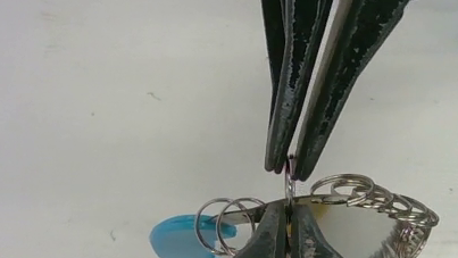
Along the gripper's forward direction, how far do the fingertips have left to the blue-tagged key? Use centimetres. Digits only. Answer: 0.6
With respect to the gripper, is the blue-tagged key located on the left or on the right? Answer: left
